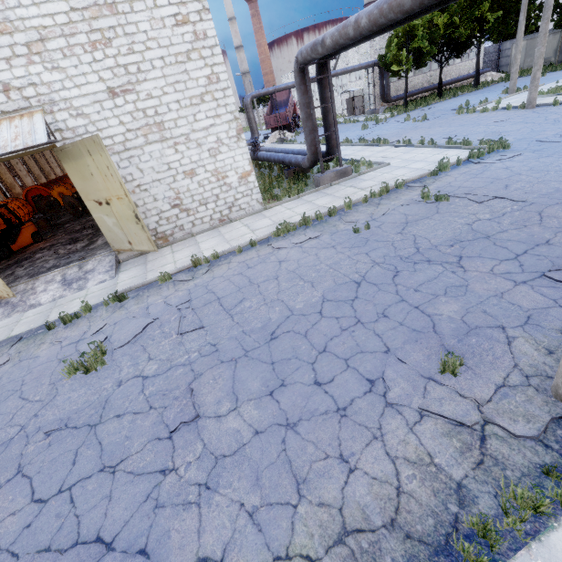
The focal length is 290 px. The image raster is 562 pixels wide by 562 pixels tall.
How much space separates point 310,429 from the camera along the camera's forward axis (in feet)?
13.0

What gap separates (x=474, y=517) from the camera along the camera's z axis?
2806 mm

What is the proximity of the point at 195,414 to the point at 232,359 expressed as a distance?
1.19m

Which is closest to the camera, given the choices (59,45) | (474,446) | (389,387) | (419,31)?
(474,446)

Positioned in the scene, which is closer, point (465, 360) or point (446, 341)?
point (465, 360)

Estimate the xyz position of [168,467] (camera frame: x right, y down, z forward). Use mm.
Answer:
(-1542, 2557, 4004)

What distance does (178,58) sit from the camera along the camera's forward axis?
10.2 meters

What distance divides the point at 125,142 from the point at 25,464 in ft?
32.6

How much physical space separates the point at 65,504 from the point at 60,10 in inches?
491

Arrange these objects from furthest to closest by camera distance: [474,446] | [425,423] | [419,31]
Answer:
[419,31] → [425,423] → [474,446]

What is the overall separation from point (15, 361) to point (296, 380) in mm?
7294

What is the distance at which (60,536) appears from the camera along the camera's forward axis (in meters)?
3.59

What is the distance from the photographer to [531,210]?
7.48 metres

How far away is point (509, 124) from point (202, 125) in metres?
16.1

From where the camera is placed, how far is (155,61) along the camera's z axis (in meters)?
9.96

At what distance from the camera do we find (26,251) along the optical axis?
15.5 meters

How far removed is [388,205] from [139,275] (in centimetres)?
889

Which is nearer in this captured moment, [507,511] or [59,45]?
[507,511]

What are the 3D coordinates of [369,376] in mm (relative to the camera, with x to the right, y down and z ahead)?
(1352, 1463, 4450)

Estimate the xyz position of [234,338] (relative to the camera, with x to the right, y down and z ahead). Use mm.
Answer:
(-945, 1174, 6009)

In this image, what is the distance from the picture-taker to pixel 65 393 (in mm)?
5716

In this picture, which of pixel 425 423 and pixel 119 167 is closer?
pixel 425 423

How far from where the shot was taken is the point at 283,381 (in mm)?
4763
